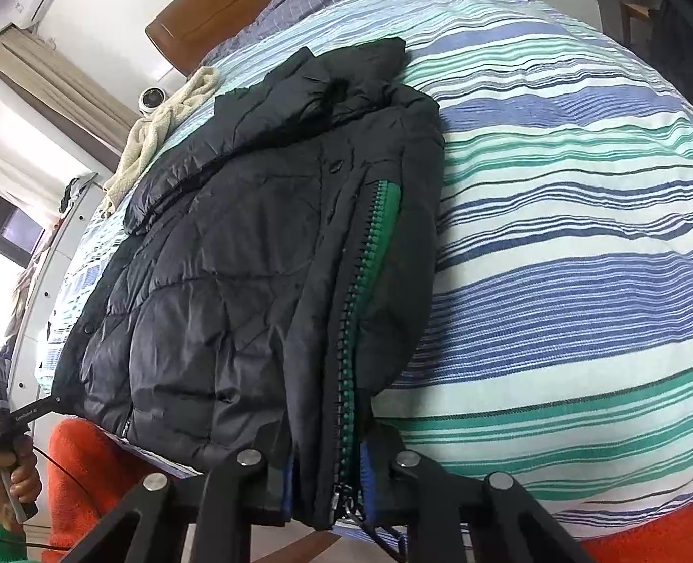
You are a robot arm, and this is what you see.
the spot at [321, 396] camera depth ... 3.6 inches
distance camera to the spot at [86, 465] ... 11.1 inches
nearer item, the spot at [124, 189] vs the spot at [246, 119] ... The spot at [246, 119]
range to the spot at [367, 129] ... 9.3 inches
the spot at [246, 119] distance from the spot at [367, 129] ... 5.7 inches
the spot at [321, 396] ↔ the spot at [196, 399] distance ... 4.5 inches
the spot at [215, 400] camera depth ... 6.2 inches
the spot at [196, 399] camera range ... 6.4 inches
